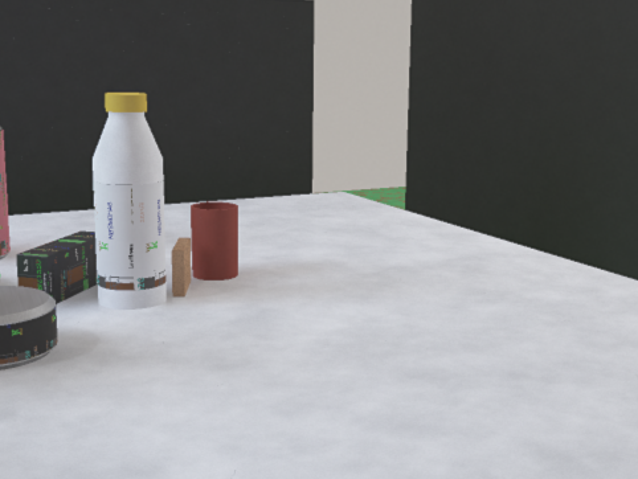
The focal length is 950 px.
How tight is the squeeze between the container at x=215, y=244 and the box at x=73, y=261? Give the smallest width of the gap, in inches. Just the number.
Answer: 2.7
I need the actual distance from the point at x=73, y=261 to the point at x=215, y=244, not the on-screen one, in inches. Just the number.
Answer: 4.6
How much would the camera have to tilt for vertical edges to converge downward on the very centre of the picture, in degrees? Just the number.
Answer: 78
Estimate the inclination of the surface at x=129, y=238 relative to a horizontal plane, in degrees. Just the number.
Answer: 90
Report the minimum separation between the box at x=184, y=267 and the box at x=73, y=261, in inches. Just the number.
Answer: 2.4
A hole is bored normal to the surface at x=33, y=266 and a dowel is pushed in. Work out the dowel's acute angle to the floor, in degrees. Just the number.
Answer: 0
